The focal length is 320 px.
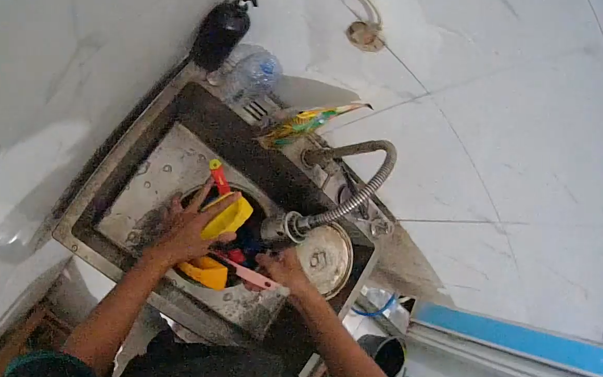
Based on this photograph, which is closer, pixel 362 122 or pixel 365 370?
pixel 365 370

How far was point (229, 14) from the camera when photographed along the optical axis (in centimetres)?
45.0

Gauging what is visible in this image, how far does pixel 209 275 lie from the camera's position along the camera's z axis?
1.562 feet

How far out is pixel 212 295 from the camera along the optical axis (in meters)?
0.740

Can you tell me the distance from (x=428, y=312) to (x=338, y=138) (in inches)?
55.06

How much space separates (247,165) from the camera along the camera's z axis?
75.2 cm

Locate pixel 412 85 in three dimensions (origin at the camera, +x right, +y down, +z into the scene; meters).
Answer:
(0.174, -0.157, 0.446)

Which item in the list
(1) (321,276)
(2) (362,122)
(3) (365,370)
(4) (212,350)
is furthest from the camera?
(1) (321,276)

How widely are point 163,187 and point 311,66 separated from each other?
423 mm

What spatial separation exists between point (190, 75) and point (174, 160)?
228 millimetres

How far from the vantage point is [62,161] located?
30.6 centimetres

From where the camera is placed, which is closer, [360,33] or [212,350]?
[360,33]

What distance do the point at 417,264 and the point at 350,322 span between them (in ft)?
2.612

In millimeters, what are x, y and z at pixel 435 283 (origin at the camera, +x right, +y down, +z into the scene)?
(451, 281, 949)

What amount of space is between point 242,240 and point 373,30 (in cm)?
41.8

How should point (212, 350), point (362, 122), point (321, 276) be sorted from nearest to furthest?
point (212, 350)
point (362, 122)
point (321, 276)

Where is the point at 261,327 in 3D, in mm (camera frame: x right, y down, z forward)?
(-93, 357, 766)

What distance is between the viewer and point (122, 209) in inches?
24.48

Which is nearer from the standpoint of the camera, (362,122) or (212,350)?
(212,350)

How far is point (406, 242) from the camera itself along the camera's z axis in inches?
33.00

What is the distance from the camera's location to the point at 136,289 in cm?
40.5

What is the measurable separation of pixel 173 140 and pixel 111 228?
0.814ft

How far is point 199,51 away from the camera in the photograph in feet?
1.756
